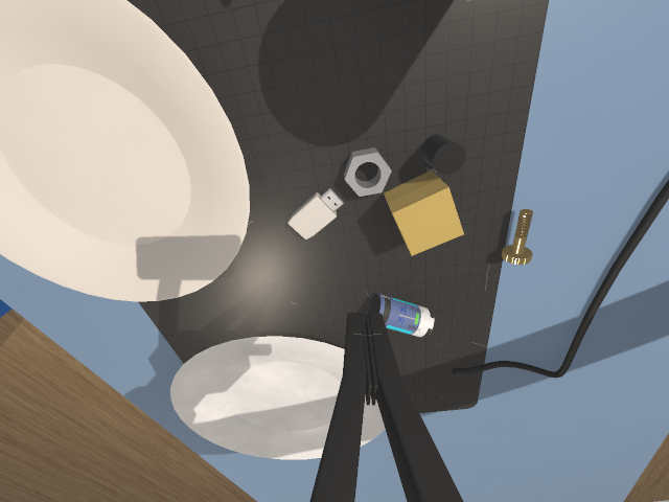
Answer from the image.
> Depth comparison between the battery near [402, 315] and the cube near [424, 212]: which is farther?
That's the battery.
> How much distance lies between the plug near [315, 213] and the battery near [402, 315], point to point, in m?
The distance is about 0.109 m.
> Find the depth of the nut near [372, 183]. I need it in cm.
Looks like 18.3 cm.
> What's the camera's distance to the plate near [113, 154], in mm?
Looks like 176 mm.
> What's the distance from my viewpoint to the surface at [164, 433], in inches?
Around 82.8 in.
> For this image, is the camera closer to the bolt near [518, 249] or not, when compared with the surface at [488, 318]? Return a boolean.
true
